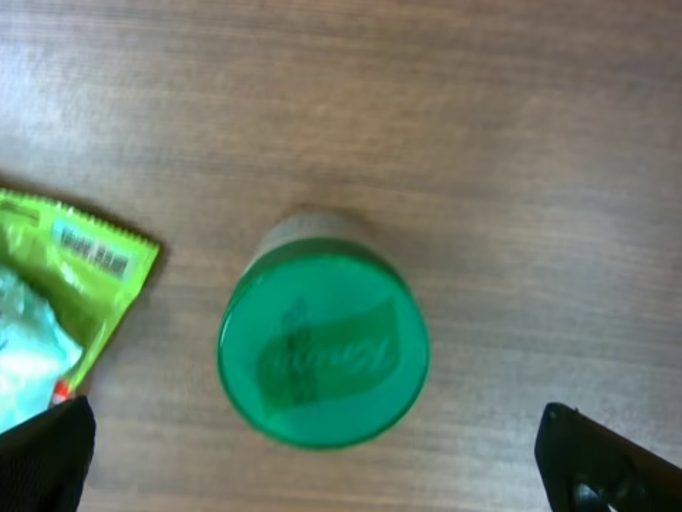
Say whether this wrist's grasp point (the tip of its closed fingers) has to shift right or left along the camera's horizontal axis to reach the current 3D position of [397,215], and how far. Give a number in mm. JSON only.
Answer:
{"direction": "right", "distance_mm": 31}

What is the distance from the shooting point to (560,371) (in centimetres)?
24.0

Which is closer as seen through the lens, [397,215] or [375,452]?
[397,215]

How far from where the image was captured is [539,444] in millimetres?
98

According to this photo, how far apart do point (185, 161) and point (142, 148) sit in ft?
0.06

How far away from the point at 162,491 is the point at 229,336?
17.5 cm

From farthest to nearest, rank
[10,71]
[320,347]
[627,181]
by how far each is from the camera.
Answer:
1. [627,181]
2. [10,71]
3. [320,347]

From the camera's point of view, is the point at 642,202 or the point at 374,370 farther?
the point at 642,202

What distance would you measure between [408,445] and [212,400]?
0.11 meters

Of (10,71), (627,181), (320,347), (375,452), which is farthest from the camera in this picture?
(375,452)

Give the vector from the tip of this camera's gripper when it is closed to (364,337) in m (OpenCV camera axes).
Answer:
(0.012, -0.012, 0.033)

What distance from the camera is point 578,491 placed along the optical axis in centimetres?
8.3

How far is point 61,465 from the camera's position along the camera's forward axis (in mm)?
81

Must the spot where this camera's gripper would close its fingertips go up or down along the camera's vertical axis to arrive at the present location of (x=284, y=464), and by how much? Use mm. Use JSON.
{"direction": "down", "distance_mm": 77}

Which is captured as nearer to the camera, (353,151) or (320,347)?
(320,347)

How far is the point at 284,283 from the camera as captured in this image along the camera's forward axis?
12.6cm

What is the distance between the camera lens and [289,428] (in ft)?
0.43

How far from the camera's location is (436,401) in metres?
0.24

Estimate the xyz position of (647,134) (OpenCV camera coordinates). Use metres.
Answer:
(0.136, -0.054, 0.211)

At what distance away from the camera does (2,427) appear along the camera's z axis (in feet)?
0.64

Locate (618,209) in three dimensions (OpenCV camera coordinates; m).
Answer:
(0.128, -0.021, 0.219)

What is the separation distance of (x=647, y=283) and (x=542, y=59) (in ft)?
0.39

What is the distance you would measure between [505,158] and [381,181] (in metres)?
0.06

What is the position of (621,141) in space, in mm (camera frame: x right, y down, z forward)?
(125, -51, 211)

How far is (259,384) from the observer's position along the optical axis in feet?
0.42

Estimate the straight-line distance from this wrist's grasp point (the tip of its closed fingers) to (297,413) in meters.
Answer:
0.04

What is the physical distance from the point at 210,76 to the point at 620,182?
190mm
